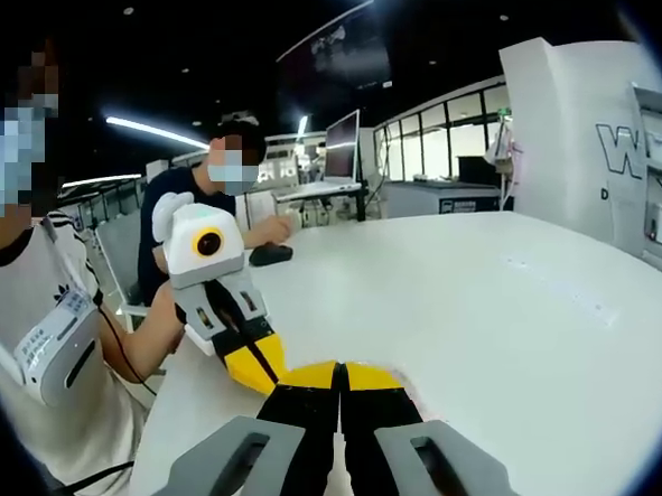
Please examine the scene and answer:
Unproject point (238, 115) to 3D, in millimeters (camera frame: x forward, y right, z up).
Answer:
(4172, -1959, 2794)

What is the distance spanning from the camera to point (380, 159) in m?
5.55

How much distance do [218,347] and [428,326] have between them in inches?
9.21

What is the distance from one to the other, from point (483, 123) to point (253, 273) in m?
4.37

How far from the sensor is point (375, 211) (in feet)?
13.50

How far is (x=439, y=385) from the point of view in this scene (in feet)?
0.58

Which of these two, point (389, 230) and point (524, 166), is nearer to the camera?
point (389, 230)

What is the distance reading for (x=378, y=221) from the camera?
33.05 inches

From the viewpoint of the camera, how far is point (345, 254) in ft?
1.73

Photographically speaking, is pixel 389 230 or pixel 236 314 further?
pixel 389 230

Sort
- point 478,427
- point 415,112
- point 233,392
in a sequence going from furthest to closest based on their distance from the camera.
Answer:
point 415,112, point 233,392, point 478,427

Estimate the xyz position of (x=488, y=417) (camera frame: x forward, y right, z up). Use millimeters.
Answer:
(128, 133, -142)

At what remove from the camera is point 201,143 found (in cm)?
462.0

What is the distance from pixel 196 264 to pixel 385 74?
0.65 m

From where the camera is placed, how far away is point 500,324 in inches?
9.41

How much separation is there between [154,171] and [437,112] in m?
6.77

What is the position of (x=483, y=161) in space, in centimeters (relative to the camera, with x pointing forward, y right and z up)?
(285.9, 227.0, 131.0)

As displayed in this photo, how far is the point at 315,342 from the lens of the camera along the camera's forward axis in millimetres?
260

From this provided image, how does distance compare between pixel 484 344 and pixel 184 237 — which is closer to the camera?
pixel 184 237

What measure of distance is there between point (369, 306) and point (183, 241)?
0.25 m

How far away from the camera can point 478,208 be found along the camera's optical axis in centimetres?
226.3

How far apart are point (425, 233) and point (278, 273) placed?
0.43 metres

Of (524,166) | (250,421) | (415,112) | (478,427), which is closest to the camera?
(250,421)
